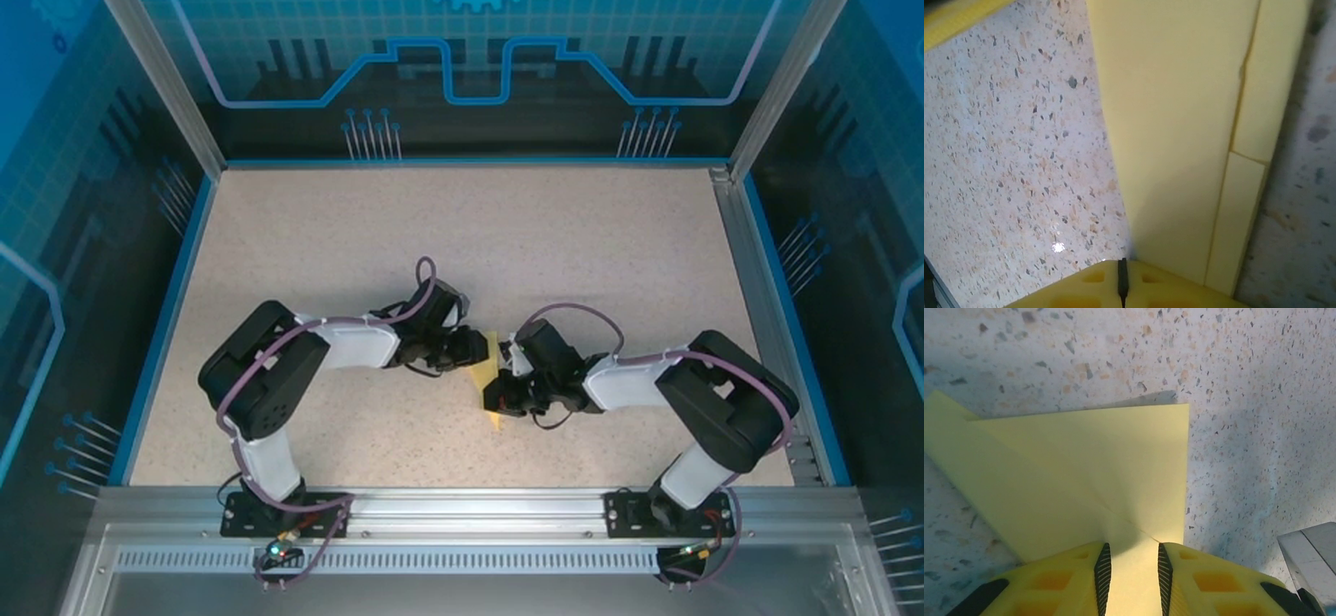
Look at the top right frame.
Sideways and up-down adjustment to point the claw at the paper at (1179, 100)?
a) 1.1 cm right, 5.2 cm up
b) 1.1 cm right, 5.2 cm down
a

